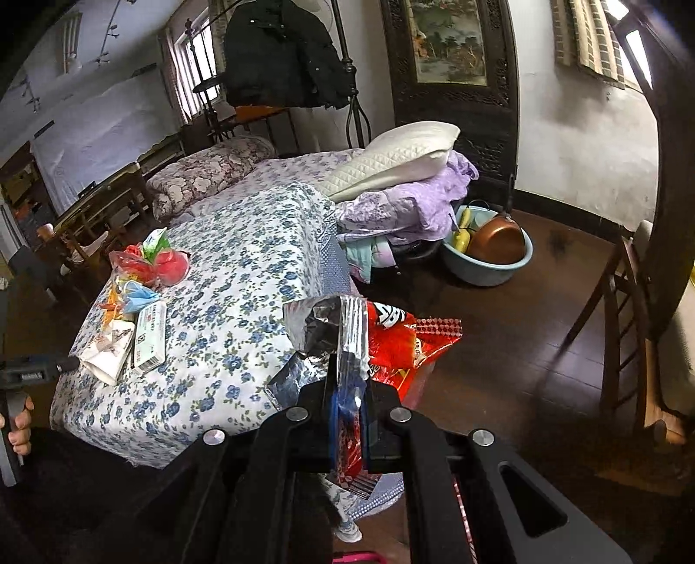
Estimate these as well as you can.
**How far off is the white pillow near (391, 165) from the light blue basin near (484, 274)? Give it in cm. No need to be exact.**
Roughly 49 centimetres

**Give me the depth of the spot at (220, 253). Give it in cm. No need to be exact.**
Roughly 37 centimetres

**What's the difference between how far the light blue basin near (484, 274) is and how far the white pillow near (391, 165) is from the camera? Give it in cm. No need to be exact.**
Roughly 26 centimetres

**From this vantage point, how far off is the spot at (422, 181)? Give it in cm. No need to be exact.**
Roughly 59 centimetres

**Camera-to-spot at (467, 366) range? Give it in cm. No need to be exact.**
Roughly 70 centimetres

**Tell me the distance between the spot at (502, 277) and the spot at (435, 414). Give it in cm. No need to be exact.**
Roughly 52 centimetres

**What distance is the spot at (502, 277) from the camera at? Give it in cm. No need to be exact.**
Roughly 81 centimetres

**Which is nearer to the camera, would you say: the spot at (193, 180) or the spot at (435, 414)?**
The spot at (435, 414)

